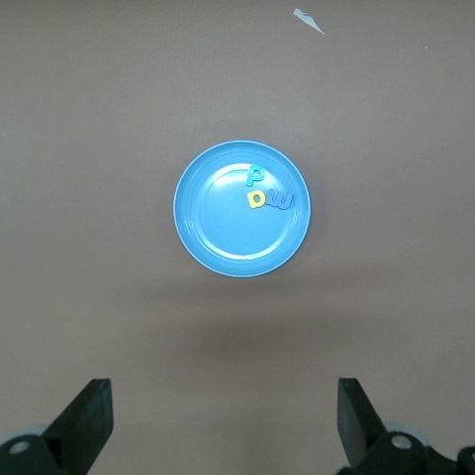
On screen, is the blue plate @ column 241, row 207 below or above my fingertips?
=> above
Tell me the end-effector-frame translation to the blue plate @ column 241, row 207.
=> 0.1 inches to the left / 3.1 inches up / 16.3 inches forward
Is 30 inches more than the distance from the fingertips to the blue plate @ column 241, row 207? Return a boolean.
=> true
